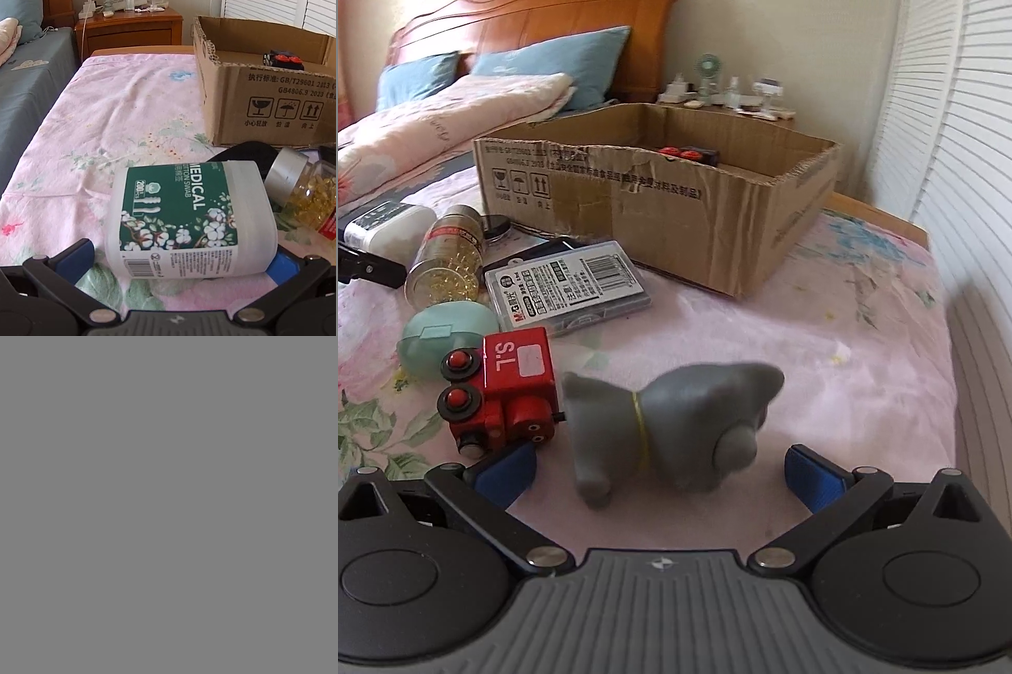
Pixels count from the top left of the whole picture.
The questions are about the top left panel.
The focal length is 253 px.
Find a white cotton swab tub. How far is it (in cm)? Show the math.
Location: (189, 221)
Edge pixels: (105, 229), (272, 214)
Apparent size = sqrt((272 - 105)^2 + (229 - 214)^2) = 168 px
Actual size: about 7.9 cm
Depth = focal length * actual size / apparent size = 253 * 7.9 / 168 = 11.9 cm
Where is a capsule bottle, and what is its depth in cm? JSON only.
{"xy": [332, 205], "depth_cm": 12.8}
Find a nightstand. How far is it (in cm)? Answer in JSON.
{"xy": [129, 25], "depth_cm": 90.2}
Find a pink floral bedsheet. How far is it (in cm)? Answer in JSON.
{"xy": [125, 113], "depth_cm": 25.3}
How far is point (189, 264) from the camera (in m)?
0.111
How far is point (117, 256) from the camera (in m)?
0.109
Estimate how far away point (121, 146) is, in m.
0.215
